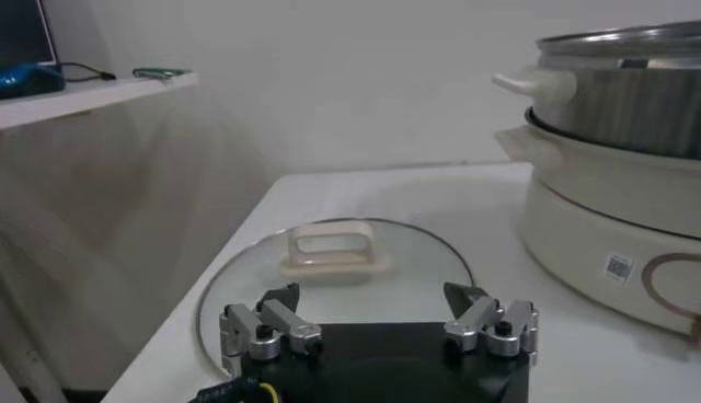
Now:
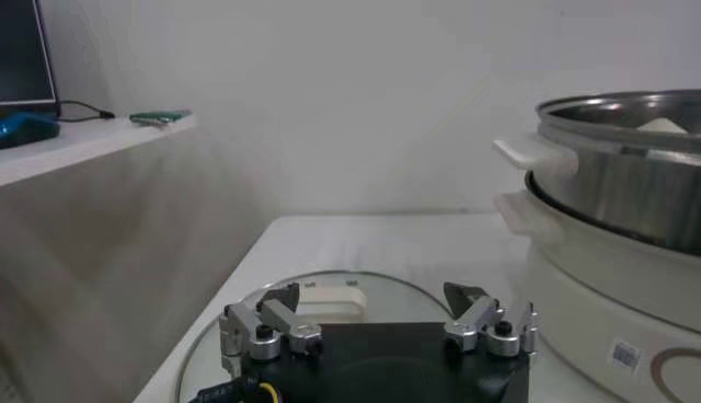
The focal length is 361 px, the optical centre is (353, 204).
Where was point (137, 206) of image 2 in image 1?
[142, 171]
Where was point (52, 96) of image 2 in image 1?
[52, 58]
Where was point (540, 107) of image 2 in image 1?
[541, 41]
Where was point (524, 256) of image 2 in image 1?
[525, 201]
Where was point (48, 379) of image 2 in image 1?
[68, 344]
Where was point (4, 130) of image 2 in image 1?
[13, 80]
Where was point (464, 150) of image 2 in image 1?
[465, 102]
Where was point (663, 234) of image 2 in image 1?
[658, 143]
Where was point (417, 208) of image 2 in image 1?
[419, 163]
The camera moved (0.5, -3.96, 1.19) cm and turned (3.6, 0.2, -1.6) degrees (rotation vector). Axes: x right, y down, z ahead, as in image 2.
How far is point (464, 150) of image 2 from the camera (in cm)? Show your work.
In image 1: (465, 102)
Lens distortion: small
Without the rotation = (465, 102) rotated by (-3.6, -0.2, 1.6) degrees = (464, 129)
Disparity in y = 129 − 150 = -21 px
Pixels from centre = 129 − 204 = -75 px
Depth = (focal length × move down − pixels from centre × move ahead) ÷ disparity = (361 × (-3.96) − (-75) × 1.19) ÷ (-21) = (-1429.56 − (-89.25)) ÷ (-21) = -1340.31 ÷ (-21) = 63.8 cm
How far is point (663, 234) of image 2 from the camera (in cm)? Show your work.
In image 1: (658, 143)
Lens distortion: small
Without the rotation = (658, 143) rotated by (-3.6, -0.2, 1.6) degrees = (655, 175)
Disparity in y = 175 − 234 = -59 px
Pixels from centre = 175 − 204 = -29 px
Depth = (focal length × move down − pixels from centre × move ahead) ÷ disparity = (361 × (-3.96) − (-29) × 1.19) ÷ (-59) = (-1429.56 − (-34.51)) ÷ (-59) = -1395.05 ÷ (-59) = 23.6 cm
